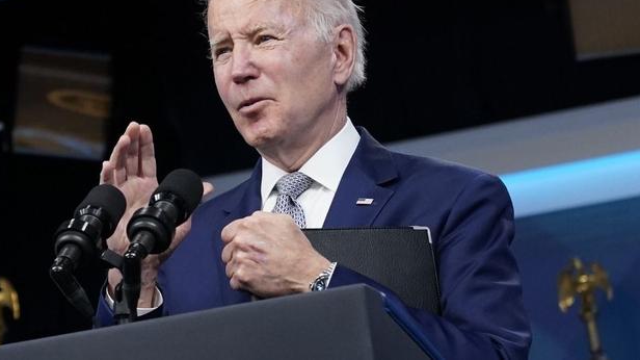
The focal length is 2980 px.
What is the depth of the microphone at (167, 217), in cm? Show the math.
Opposite edges: (192, 170), (130, 258)
Physical size parallel to the image plane ≈ 14.0 cm
Size in pixels = √((192 − 130)² + (258 − 170)²) = 108 px
Distance from the camera = focal length × physical size ÷ size in pixels = 2980 × 14.0 ÷ 108 = 386.3 cm
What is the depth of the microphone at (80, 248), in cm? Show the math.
Opposite edges: (108, 184), (71, 305)
Physical size parallel to the image plane ≈ 16.2 cm
Size in pixels = √((108 − 71)² + (305 − 184)²) = 127 px
Distance from the camera = focal length × physical size ÷ size in pixels = 2980 × 16.2 ÷ 127 = 380.1 cm
